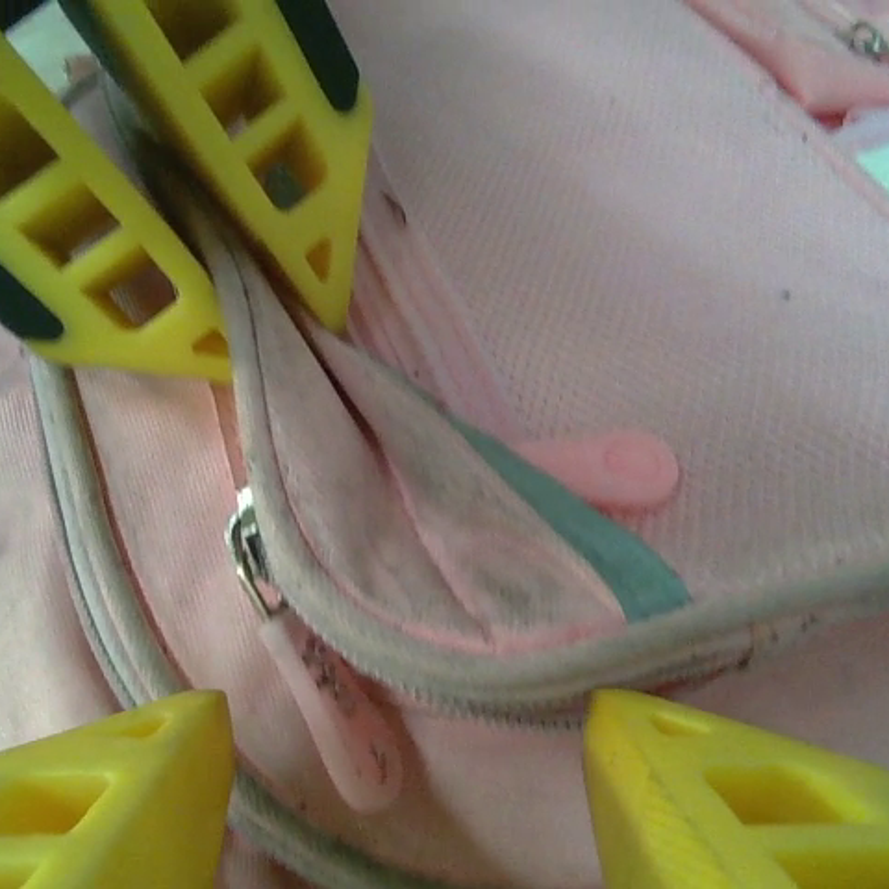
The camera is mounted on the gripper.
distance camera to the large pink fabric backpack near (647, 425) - 11.9cm
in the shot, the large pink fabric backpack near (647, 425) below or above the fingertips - Above
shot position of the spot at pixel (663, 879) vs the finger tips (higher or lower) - Lower
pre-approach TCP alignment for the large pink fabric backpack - Right by 3.9cm; up by 2.4cm
